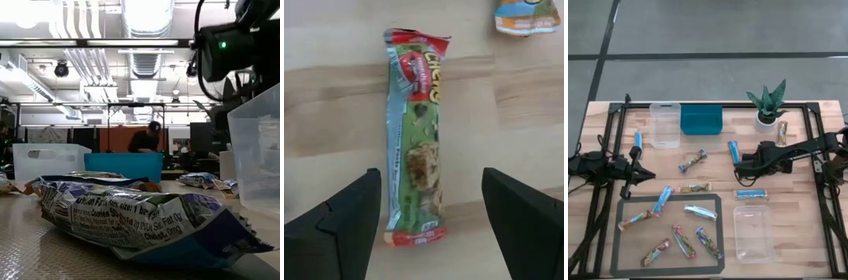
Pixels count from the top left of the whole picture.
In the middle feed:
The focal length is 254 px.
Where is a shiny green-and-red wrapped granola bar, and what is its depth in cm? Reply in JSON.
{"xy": [417, 171], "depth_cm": 14.5}
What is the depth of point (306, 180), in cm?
15.9
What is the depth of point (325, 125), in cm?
16.4
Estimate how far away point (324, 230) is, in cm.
5.8
